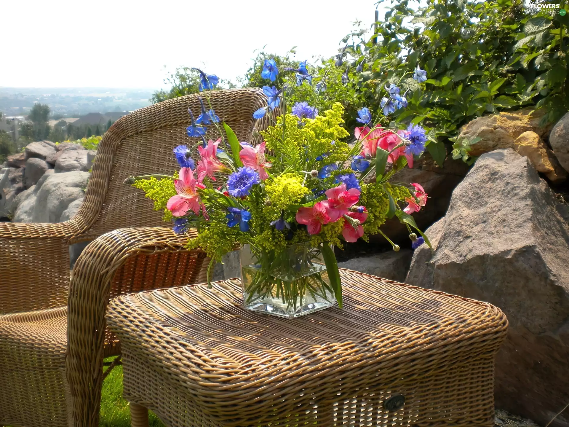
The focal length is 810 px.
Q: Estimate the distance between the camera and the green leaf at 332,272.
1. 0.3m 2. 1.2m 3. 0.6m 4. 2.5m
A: 2
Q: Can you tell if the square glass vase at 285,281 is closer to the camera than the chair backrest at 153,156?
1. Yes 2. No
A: 1
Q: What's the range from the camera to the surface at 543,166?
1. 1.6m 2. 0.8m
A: 1
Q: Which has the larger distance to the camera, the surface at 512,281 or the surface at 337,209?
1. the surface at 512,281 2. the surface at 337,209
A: 1
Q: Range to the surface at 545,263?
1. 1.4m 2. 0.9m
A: 1
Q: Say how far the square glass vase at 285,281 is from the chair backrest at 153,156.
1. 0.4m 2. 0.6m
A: 2
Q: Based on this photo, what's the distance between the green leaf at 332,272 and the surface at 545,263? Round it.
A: 0.4m.
